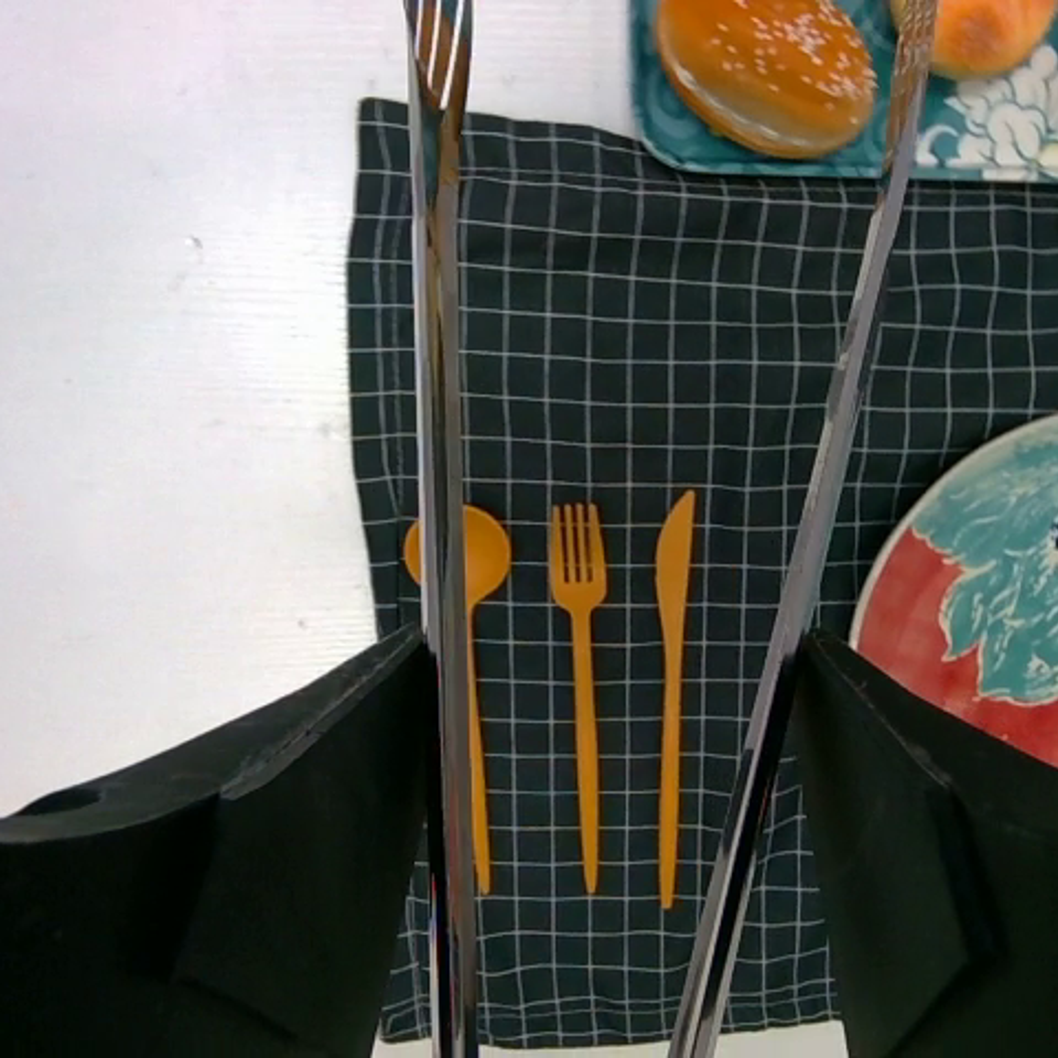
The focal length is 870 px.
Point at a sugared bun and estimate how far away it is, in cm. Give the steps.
Location: (776, 76)
Opposite edges: (671, 79), (873, 79)
Size in the image = 873 - 671 = 202 px
Physical size ~ 7.2 cm
Distance from the camera = focal length * physical size / size in the image = 870 * 7.2 / 202 = 31.0 cm
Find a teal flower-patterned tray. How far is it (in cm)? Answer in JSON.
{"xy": [1021, 126], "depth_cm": 34.2}
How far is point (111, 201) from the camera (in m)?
0.32
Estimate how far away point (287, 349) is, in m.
0.34
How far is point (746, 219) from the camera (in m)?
0.34
